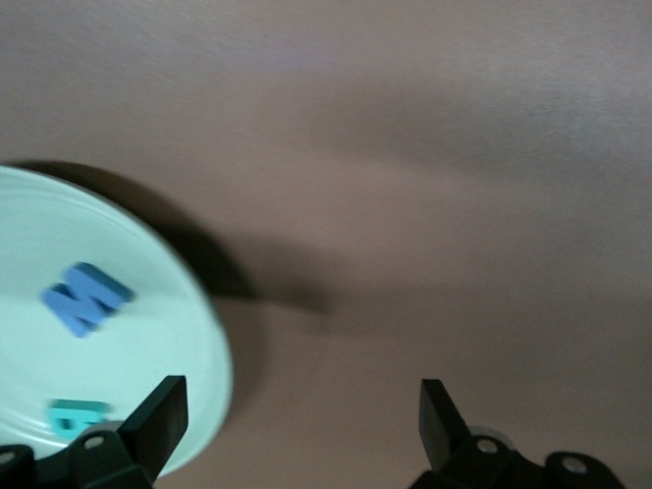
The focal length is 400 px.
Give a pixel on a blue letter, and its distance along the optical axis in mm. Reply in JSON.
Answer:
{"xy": [87, 295], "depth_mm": 206}

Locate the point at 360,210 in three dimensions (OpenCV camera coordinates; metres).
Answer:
(0.015, -0.019, 0.197)

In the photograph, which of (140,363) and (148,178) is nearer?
(148,178)

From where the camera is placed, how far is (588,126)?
180mm

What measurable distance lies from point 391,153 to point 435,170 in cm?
2.3

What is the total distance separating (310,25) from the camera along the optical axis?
0.540 feet

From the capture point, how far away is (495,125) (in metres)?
0.180

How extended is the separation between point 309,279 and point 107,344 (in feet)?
0.410

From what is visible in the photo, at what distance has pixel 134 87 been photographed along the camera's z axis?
0.175m

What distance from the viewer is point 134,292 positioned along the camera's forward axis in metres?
0.213

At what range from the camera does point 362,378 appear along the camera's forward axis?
9.43 inches

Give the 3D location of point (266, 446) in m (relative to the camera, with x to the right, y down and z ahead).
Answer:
(-0.042, 0.133, 0.264)

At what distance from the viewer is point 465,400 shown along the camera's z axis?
0.809ft

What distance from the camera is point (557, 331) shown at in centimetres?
22.5

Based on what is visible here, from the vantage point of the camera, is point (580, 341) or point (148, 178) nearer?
point (148, 178)

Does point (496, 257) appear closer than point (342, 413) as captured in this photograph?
Yes

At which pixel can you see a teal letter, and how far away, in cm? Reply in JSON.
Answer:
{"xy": [75, 414], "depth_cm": 23.9}

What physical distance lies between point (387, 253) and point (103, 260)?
149 millimetres

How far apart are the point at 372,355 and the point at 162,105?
17.2cm
